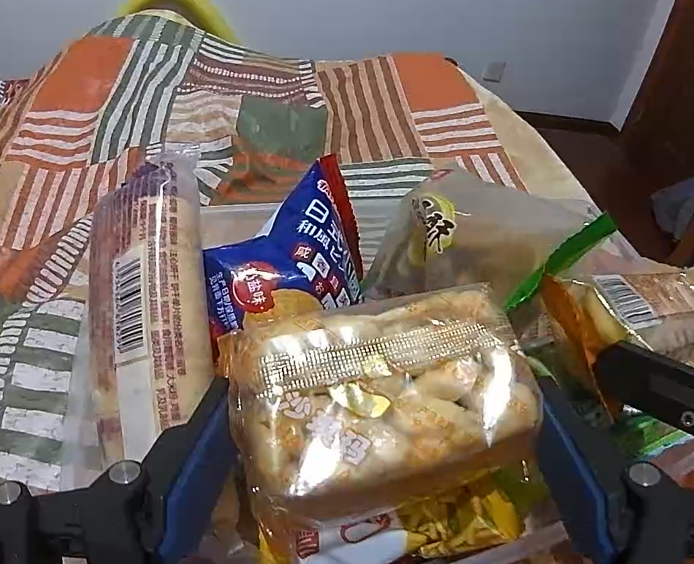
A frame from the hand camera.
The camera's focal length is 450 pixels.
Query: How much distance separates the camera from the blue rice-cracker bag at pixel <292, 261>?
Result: 14.7 cm.
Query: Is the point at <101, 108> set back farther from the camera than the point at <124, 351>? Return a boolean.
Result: True
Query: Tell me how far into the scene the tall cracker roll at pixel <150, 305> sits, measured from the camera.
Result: 10.6 cm.
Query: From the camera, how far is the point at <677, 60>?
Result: 146.6 cm.
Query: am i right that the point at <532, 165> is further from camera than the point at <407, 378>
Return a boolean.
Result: True
